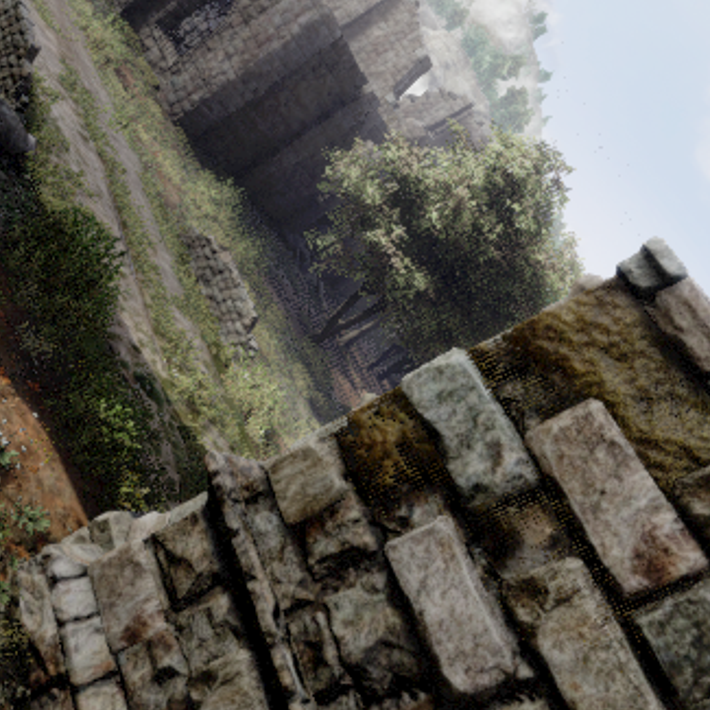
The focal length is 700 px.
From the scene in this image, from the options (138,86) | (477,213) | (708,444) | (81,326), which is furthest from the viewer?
(138,86)

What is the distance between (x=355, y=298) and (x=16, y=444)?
1492 centimetres

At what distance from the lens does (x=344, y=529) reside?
5.51 m

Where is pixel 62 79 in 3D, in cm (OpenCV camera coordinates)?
(-604, -567, 1336)

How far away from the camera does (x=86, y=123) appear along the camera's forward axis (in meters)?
13.5

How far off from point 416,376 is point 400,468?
69cm

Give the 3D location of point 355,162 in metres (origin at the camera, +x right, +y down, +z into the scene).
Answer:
(-0.05, -4.90, 17.35)

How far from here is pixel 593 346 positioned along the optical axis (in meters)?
5.19

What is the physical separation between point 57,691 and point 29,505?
1.72 meters

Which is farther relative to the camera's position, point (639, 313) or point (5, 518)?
point (5, 518)

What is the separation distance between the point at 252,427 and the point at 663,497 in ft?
30.6

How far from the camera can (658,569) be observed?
4.73m

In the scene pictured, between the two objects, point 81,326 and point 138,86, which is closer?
point 81,326

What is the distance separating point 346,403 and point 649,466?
1916 cm

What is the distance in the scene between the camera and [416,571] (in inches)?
204

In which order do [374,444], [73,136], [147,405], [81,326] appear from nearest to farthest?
1. [374,444]
2. [81,326]
3. [147,405]
4. [73,136]

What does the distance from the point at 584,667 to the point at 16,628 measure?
4393 millimetres

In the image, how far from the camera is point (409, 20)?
40994 mm

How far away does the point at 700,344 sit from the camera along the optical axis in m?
4.92

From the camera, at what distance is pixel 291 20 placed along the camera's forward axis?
64.8 ft

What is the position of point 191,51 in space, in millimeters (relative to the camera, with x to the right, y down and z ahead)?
(-5244, -9693, 21015)

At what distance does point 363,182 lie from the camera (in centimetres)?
1711

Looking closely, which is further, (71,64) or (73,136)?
(71,64)
